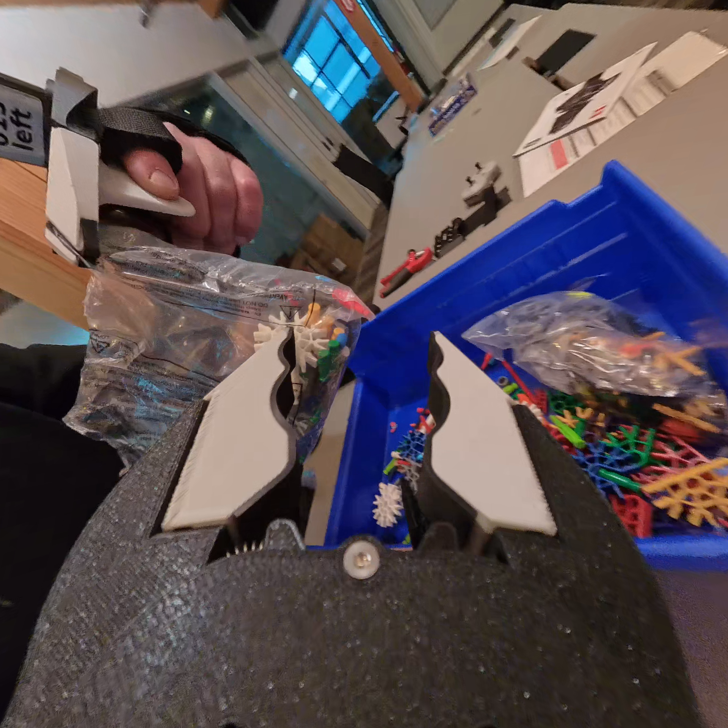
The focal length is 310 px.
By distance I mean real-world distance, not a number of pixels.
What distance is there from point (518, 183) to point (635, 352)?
0.627 m

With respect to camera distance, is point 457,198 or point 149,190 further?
point 457,198

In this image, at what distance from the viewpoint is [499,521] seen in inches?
2.41

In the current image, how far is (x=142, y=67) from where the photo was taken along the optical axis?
258.1 cm

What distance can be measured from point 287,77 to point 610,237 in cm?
630.0

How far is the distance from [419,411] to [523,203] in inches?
12.54

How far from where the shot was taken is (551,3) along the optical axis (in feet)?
10.847

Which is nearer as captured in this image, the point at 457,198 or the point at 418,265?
the point at 418,265

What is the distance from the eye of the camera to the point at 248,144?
337.6 cm

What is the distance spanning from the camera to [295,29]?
15.215ft

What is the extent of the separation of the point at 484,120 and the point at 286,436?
131.1 centimetres

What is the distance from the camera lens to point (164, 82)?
8.867 feet

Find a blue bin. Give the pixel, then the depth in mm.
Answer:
(590, 244), 222 mm

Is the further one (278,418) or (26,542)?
(26,542)

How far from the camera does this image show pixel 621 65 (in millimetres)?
599

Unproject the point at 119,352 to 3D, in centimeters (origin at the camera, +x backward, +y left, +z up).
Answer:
(-13.6, 10.9, 0.5)

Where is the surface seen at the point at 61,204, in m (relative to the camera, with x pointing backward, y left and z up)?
(-0.125, 0.124, 0.065)

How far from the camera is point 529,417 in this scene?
0.284ft
